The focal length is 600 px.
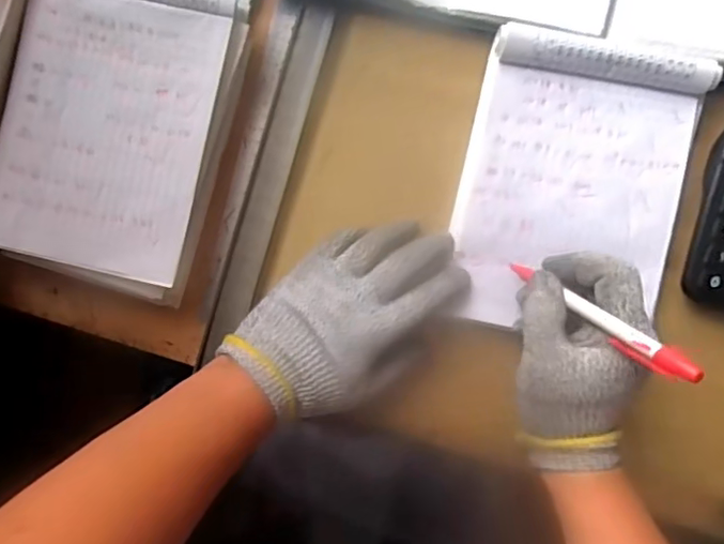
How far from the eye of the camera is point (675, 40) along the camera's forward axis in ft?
1.48

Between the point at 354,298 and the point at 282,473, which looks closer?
the point at 354,298

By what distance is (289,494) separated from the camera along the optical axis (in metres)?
0.64

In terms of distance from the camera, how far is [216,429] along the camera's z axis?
311 mm

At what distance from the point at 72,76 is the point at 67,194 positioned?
0.08m

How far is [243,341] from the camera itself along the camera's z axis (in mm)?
395

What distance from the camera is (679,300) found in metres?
0.45

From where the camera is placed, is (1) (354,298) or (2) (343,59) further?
(2) (343,59)

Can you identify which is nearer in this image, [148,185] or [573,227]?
[148,185]

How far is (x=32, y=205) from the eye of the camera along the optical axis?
0.39m

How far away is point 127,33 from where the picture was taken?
396 millimetres

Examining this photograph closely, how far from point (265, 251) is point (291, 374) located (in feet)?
0.35

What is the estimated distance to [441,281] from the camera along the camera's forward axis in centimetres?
41.2

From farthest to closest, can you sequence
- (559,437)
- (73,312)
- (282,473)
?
(282,473) > (73,312) > (559,437)

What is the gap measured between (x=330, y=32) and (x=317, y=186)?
121 millimetres

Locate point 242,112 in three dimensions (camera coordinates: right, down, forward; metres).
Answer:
(-0.093, -0.122, 0.454)

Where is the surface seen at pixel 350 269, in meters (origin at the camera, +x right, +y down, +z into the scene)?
(-0.009, -0.002, 0.400)

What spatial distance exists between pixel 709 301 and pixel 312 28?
1.109ft

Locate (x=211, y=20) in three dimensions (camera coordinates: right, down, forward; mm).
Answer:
(-104, -171, 401)

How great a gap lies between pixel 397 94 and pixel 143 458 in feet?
1.03

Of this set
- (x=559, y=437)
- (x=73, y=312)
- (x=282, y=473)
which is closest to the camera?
(x=559, y=437)

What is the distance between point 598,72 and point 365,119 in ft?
0.52

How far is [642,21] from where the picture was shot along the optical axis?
45.2 centimetres
